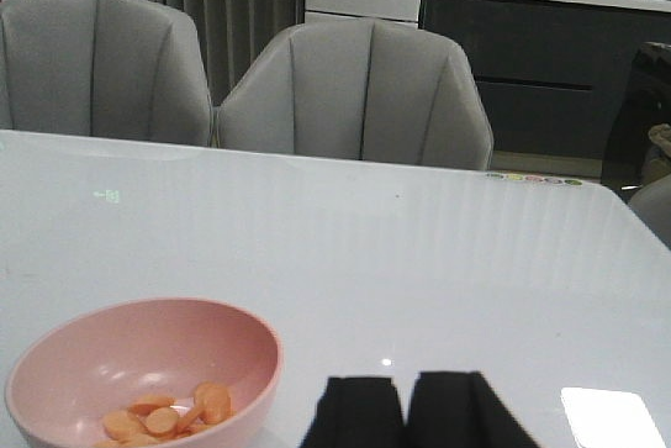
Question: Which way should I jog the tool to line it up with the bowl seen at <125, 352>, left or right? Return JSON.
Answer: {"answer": "left"}

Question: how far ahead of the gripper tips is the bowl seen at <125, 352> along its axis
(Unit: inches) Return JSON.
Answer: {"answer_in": 8.6}

